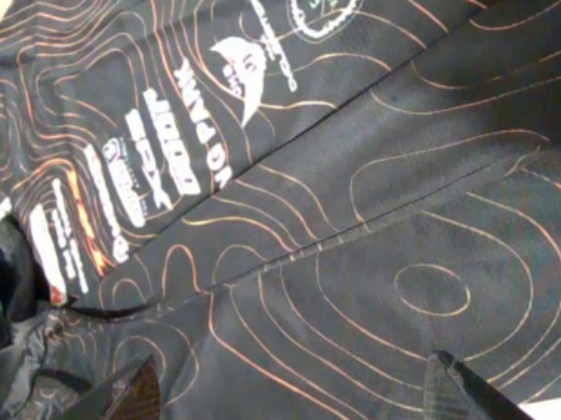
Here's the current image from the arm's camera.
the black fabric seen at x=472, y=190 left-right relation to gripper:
right
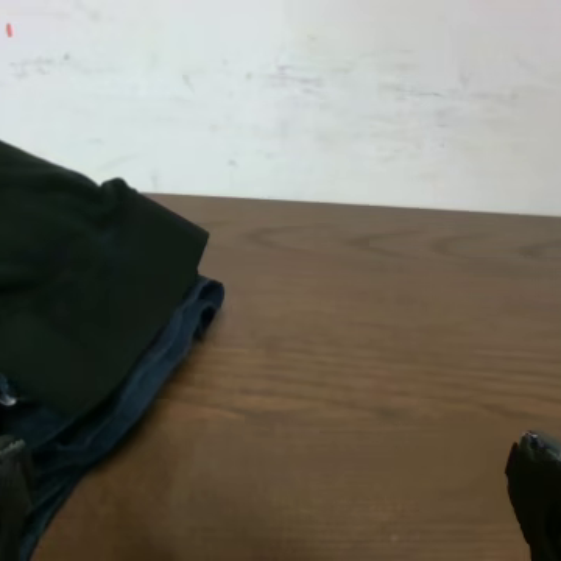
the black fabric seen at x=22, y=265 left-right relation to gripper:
left
